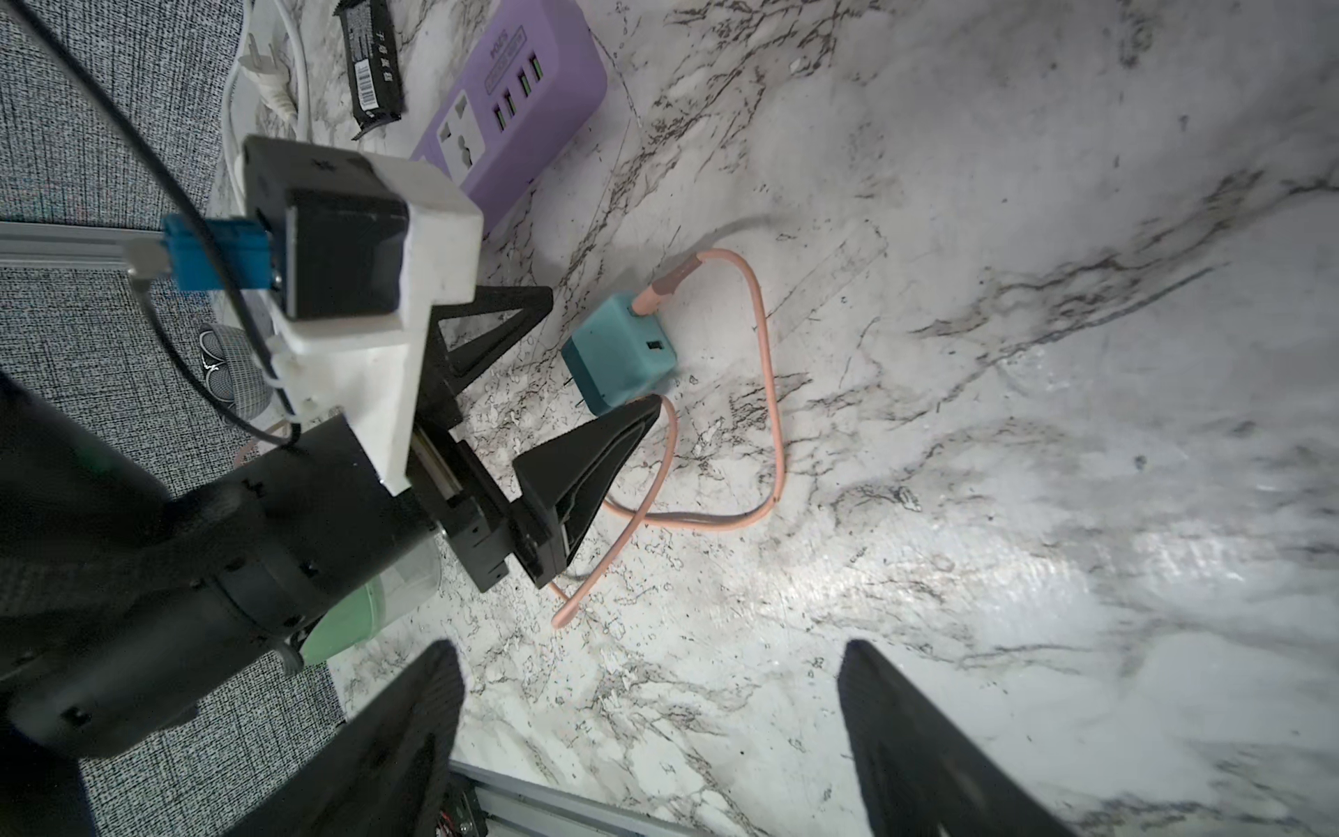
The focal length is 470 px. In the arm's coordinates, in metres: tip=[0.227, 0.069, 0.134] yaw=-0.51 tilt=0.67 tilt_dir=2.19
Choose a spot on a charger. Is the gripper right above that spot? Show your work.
Charger: pixel (621, 356)
Where the gripper would land: (835, 484)
Gap right in the picture: about -0.092 m
Gap up in the picture: about 0.047 m
Picture right, in the arm's axes = (cos(yaw), sin(yaw)) = (cos(-0.51), sin(-0.51)) = (0.873, -0.488)
Picture up, in the arm's axes = (-sin(yaw), cos(yaw)) = (0.488, 0.873)
Move = gap right * picture right + gap up * picture up = -0.092 * (0.873, -0.488) + 0.047 * (0.488, 0.873) = (-0.057, 0.086) m
New position = tip + move = (0.227, 0.069) + (-0.057, 0.086) = (0.170, 0.155) m
Length of the move = sqrt((-0.057)^2 + 0.086^2) = 0.103 m
Lined up (within 0.02 m)? 0.103 >= 0.02, so no
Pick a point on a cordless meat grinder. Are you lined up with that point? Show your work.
Cordless meat grinder: pixel (347, 623)
Where the gripper would land: (835, 484)
Gap right in the picture: about -0.354 m
Gap up in the picture: about -0.170 m
Picture right, in the arm's axes = (cos(yaw), sin(yaw)) = (cos(-0.51), sin(-0.51)) = (0.873, -0.488)
Picture up, in the arm's axes = (-sin(yaw), cos(yaw)) = (0.488, 0.873)
Move = gap right * picture right + gap up * picture up = -0.354 * (0.873, -0.488) + (-0.170) * (0.488, 0.873) = (-0.392, 0.024) m
New position = tip + move = (0.227, 0.069) + (-0.392, 0.024) = (-0.165, 0.093) m
Length of the move = sqrt((-0.392)^2 + 0.024^2) = 0.393 m
Lined up (within 0.02 m)? 0.393 >= 0.02, so no
